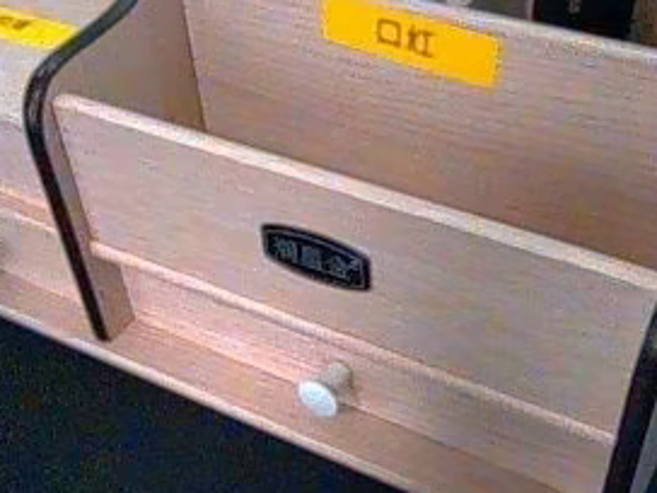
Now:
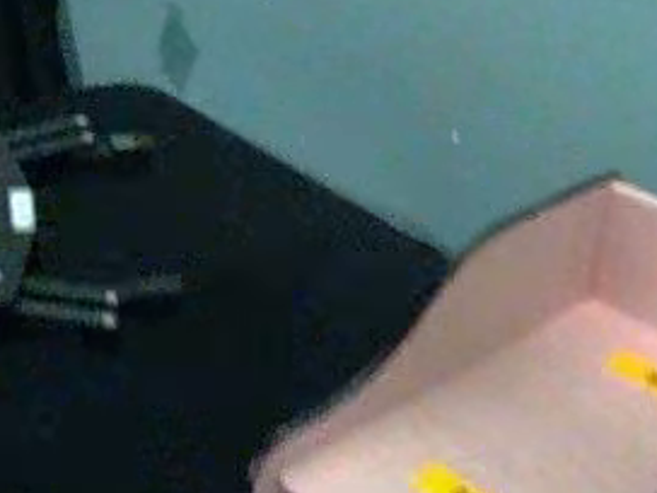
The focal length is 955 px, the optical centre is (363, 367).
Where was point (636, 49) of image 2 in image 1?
out of view
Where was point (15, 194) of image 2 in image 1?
out of view
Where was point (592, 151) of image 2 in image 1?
out of view
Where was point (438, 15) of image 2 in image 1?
out of view
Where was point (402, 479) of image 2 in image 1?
out of view
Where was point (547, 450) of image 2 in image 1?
out of view
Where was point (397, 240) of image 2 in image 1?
out of view
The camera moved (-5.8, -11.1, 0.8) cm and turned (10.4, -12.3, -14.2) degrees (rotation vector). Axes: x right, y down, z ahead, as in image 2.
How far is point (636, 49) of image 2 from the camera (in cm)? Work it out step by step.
In image 1: out of view, so can't triangulate
Estimated depth ≈ 44.8 cm
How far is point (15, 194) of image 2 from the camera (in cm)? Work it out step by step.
In image 1: out of view, so can't triangulate
Estimated depth ≈ 36.5 cm
